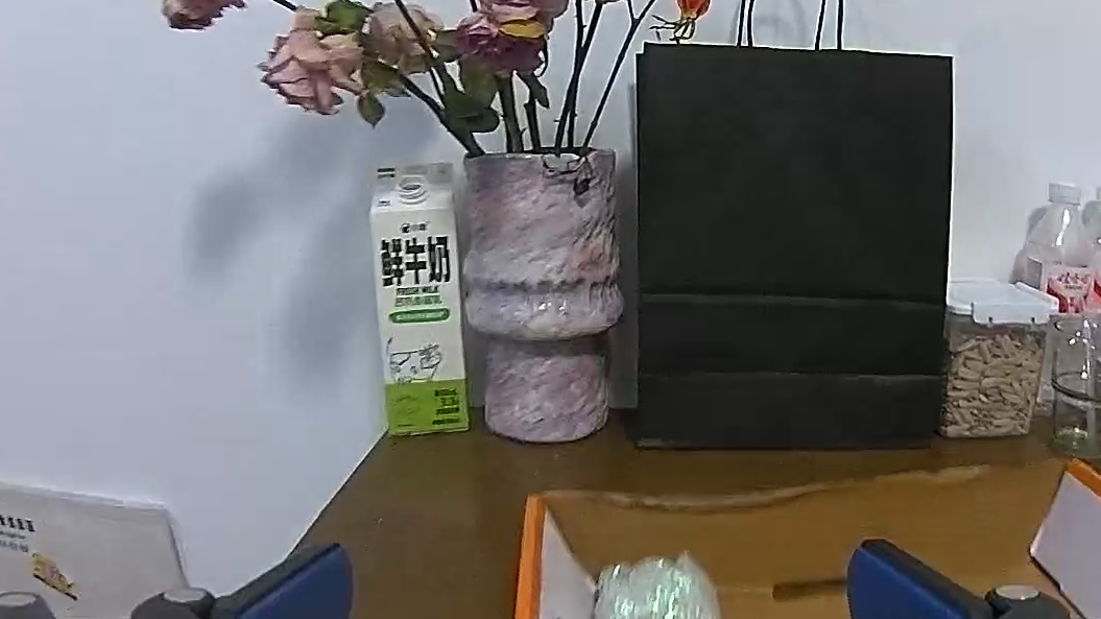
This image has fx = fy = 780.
The purple fuzzy vase at pixel (541, 271) needs to end up where the milk carton at pixel (412, 219) is; how far left/right, up/down and forward/back should it go by the camera's axes? 111mm left; 48mm up; 25mm forward
At a 89mm opening, is the purple fuzzy vase at pixel (541, 271) too wide for the gripper fingers? (Y/N) Y
Is the milk carton at pixel (412, 219) under 130mm across? (Y/N) Y
